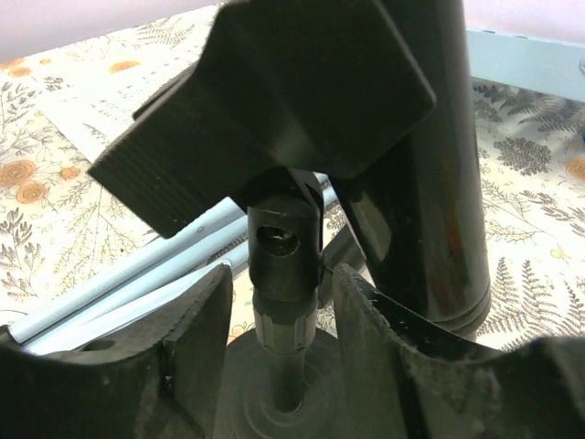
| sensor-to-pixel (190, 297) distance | 0.106 meters |
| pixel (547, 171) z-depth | 0.399 meters |
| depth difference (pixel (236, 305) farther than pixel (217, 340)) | 0.178 meters |
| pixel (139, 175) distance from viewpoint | 0.092 meters |
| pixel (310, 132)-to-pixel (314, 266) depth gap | 0.042 meters |
